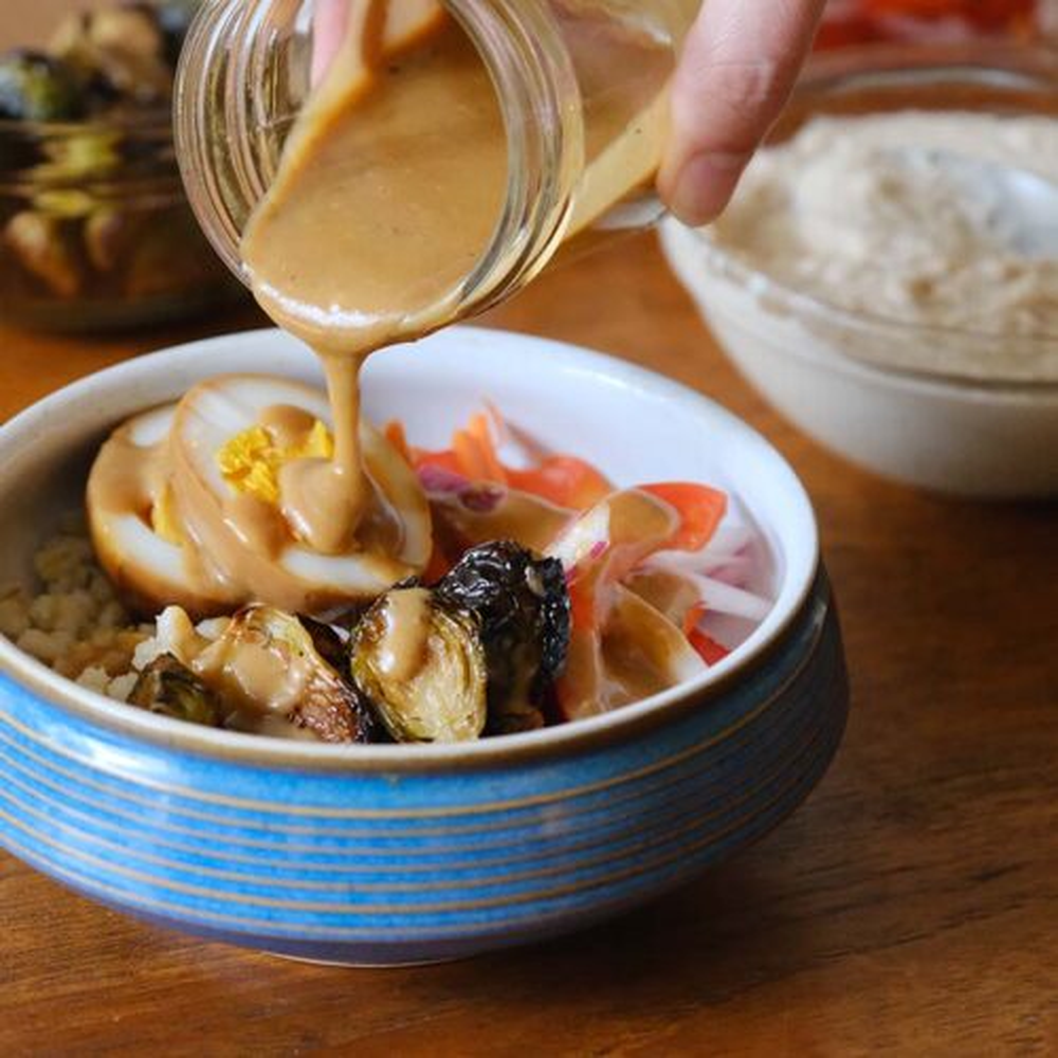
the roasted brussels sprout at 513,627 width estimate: 2.3 cm.
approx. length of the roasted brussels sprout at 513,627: 3.6 cm.
